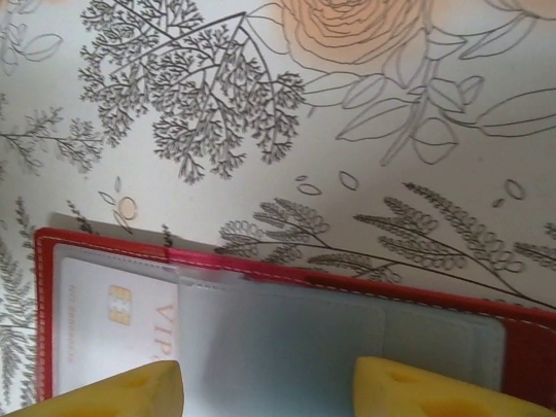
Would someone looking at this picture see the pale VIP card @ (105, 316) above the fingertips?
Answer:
Yes.
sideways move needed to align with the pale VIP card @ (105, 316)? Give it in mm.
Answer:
51 millimeters left, approximately.
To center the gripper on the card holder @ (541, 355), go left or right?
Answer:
Pretty sure it's right.
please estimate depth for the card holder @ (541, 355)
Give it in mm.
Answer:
That's 81 millimeters.
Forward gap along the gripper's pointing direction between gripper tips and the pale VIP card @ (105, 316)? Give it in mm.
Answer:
34 millimeters or so.
